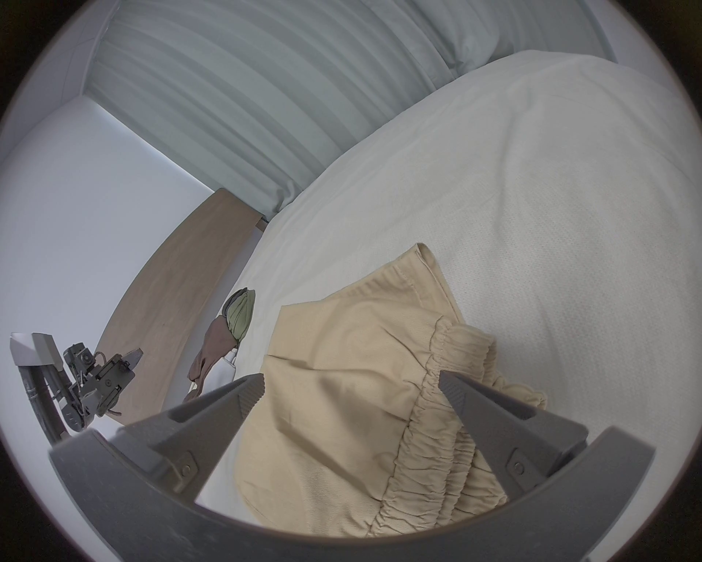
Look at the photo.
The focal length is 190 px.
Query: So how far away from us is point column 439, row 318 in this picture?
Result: Around 11.6 centimetres
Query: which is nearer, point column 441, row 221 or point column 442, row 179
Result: Point column 441, row 221
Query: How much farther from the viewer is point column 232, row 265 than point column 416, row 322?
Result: Around 93.7 centimetres
